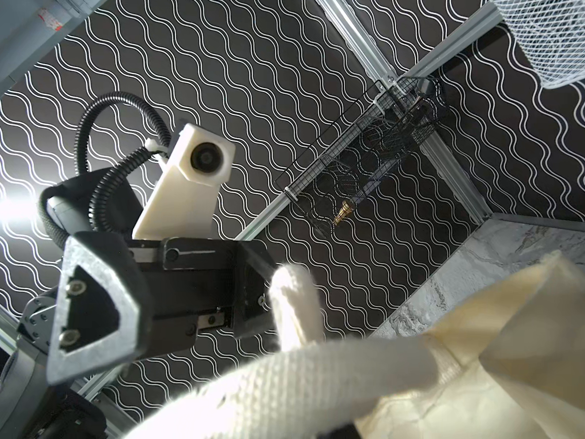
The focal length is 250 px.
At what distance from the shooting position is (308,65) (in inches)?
23.05

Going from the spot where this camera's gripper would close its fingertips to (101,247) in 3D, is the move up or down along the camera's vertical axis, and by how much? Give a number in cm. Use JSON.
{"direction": "up", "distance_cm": 3.6}

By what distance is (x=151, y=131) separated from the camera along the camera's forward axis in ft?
1.876

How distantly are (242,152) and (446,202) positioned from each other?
0.564m

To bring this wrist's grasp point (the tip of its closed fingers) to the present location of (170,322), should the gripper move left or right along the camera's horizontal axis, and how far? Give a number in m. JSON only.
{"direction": "left", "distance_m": 0.076}

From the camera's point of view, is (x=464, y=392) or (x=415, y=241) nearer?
(x=464, y=392)

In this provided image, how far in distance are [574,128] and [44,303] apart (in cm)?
76.9

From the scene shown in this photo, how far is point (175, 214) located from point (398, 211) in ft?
2.002

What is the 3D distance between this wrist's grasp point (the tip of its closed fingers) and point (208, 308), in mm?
101

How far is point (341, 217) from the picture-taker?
1.666 feet

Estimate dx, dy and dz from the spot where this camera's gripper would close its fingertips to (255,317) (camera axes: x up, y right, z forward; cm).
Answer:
(-1.6, -2.8, 7.9)

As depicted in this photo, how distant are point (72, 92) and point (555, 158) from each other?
965 millimetres

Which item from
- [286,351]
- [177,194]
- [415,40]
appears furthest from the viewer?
[415,40]

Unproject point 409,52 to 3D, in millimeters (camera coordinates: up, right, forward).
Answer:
(336, 251, 506)

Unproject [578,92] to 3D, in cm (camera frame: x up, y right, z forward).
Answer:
(17.1, 41.0, 32.9)

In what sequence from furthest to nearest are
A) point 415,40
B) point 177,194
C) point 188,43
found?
point 188,43 → point 415,40 → point 177,194

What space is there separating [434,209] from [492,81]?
1.064 ft

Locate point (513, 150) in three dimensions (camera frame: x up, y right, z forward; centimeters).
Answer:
(13.0, 44.5, 47.0)

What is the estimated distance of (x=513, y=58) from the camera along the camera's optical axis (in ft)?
1.199

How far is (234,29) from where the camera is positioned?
1.835ft

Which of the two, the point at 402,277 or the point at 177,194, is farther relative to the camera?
the point at 402,277

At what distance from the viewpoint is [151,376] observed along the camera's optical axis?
0.255 ft

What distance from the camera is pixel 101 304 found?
0.125 meters

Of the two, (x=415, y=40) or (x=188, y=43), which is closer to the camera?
(x=415, y=40)

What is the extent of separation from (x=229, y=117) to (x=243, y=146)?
6.8 centimetres

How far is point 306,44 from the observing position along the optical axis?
0.579 meters

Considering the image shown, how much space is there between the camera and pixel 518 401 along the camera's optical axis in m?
0.075
